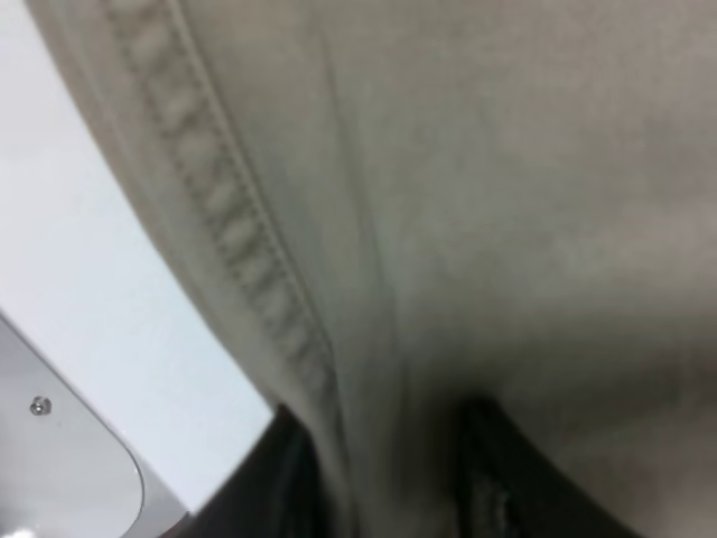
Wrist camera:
1. please estimate depth for the surface at (678, 116)
Use a full sentence.
The surface at (678, 116) lies at roughly 3.3 in from the camera.
2. Estimate the camera's range to the surface at (19, 108). Use a full sentence.
In camera coordinates, the surface at (19, 108) has a depth of 3.6 in.
3. Quick one: depth of the surface at (649, 502)? Use a full sentence.
From the lens, the surface at (649, 502) is about 3.9 in away.
4. i need the depth for the surface at (356, 48)
Use a full sentence.
The image puts the surface at (356, 48) at a depth of 3.3 in.
5. What is the Euclidean distance between the surface at (660, 445) and the surface at (649, 502)? Use a full sentence.
The Euclidean distance from the surface at (660, 445) to the surface at (649, 502) measures 0.3 in.
6. quick q: the surface at (6, 94) under 7 in from the cam? Reply YES or NO.
YES
7. In this picture, how far from the camera is the surface at (660, 445)? Use a full sentence.
The camera is separated from the surface at (660, 445) by 3.9 in.
